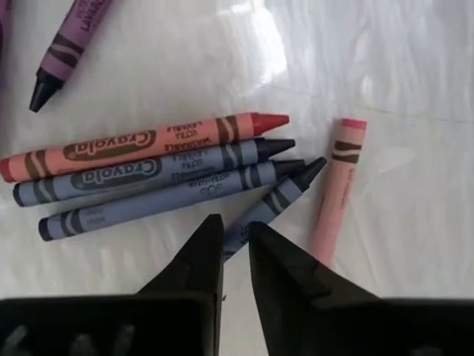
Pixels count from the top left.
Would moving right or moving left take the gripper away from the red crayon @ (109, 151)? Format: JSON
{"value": "right"}

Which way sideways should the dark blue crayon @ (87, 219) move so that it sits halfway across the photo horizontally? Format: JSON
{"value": "right"}

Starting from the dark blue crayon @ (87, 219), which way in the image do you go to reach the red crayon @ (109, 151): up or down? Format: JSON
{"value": "up"}

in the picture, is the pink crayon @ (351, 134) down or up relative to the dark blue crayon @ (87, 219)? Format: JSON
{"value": "up"}

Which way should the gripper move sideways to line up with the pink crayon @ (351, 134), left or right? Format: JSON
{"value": "right"}

